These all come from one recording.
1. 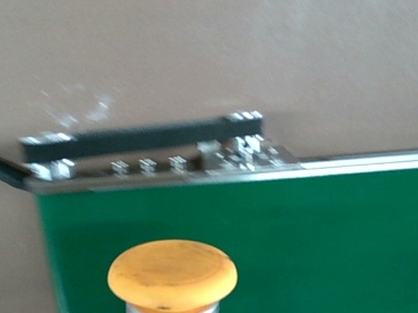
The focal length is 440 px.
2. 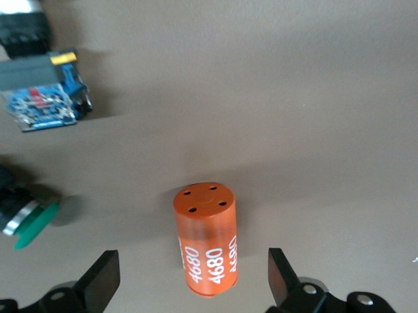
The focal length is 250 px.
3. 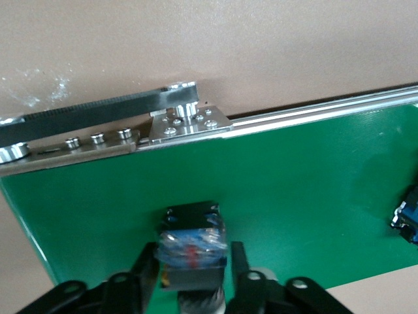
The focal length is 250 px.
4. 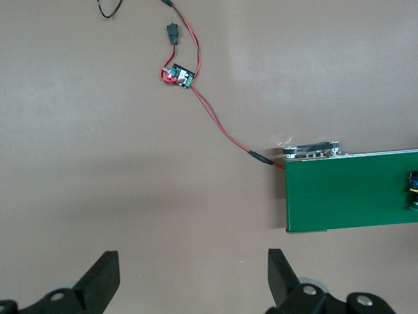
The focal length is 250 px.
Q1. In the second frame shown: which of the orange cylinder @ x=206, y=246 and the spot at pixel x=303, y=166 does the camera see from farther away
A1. Checking the orange cylinder @ x=206, y=246 against the spot at pixel x=303, y=166, the farther from the camera turns out to be the spot at pixel x=303, y=166.

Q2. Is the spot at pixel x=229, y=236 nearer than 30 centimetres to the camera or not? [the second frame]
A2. Yes.

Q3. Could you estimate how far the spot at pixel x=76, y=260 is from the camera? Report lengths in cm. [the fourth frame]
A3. The camera's distance to the spot at pixel x=76, y=260 comes out to 61.2 centimetres.

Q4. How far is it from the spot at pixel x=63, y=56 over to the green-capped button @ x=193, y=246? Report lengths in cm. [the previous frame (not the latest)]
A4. Going straight from the spot at pixel x=63, y=56 to the green-capped button @ x=193, y=246 covers 15.6 centimetres.

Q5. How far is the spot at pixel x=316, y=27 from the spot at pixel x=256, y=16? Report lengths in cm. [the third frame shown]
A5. The distance of the spot at pixel x=316, y=27 from the spot at pixel x=256, y=16 is about 5.0 centimetres.

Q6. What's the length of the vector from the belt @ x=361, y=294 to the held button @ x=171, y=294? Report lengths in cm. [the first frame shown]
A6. The actual distance between the belt @ x=361, y=294 and the held button @ x=171, y=294 is close to 14.1 centimetres.

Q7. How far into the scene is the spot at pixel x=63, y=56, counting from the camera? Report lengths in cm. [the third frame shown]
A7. The camera depth at the spot at pixel x=63, y=56 is 17.5 centimetres.

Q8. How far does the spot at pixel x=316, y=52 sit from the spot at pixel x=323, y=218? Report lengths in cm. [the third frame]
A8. The distance from the spot at pixel x=323, y=218 to the spot at pixel x=316, y=52 is 13.2 centimetres.

